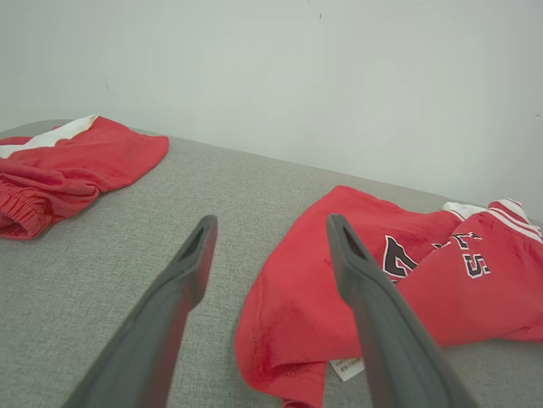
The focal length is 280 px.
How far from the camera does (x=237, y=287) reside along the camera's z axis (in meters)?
0.210

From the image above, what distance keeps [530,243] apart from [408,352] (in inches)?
14.33

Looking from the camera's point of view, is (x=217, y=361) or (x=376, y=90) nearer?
(x=217, y=361)

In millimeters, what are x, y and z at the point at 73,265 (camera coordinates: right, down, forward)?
(-140, 44, 192)

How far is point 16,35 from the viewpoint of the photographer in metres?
0.482

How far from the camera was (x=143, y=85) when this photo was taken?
1.777ft

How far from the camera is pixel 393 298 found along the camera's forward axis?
0.231 ft

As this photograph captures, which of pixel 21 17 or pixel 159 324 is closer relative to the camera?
pixel 159 324

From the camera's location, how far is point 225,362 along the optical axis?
16.9cm

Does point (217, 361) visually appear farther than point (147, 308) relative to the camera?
Yes

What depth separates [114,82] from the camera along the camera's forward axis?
1.757ft

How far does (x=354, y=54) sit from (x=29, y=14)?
61.6cm

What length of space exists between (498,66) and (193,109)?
64.6cm

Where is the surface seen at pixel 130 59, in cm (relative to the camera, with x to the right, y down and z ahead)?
(-27.3, -28.0, 51.7)

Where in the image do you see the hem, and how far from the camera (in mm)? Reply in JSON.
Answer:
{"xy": [291, 317], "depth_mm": 172}

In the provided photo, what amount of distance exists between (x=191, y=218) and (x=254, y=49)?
410 millimetres

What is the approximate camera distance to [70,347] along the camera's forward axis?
155 mm

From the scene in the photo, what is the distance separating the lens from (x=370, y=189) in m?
0.439
